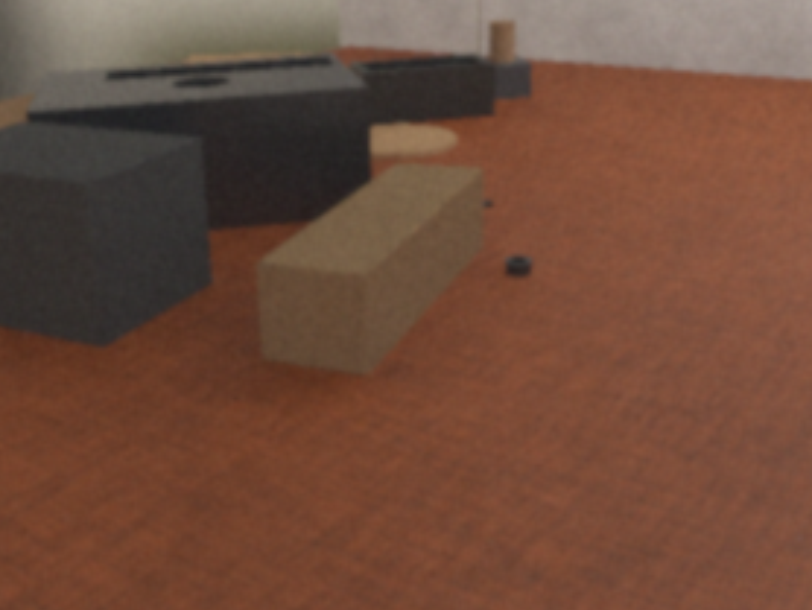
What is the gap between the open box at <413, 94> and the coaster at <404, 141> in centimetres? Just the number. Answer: 1.7
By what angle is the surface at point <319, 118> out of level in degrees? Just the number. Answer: 90
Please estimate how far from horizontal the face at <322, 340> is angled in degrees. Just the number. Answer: 90
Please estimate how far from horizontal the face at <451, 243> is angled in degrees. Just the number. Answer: 90
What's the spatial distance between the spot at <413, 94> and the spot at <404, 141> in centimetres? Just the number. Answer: 8.1
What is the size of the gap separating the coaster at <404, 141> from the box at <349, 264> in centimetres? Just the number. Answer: 17.5
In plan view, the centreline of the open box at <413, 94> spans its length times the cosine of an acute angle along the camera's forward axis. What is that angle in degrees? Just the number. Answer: 77
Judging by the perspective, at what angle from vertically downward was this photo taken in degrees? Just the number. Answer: 68
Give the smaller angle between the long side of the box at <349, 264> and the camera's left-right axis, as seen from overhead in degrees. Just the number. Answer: 70
